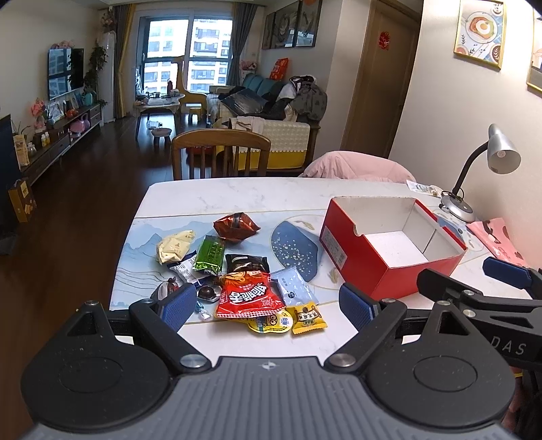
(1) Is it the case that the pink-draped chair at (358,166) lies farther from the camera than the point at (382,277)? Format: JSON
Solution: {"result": true}
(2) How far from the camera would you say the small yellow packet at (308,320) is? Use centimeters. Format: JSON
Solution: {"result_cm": 37.1}
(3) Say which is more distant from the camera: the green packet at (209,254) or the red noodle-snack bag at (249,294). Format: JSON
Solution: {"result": "green packet"}
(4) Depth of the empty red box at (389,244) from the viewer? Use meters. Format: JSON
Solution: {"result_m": 0.588}
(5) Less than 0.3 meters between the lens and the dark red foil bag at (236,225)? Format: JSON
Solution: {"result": false}
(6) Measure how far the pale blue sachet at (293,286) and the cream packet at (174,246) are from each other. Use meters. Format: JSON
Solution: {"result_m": 0.217}
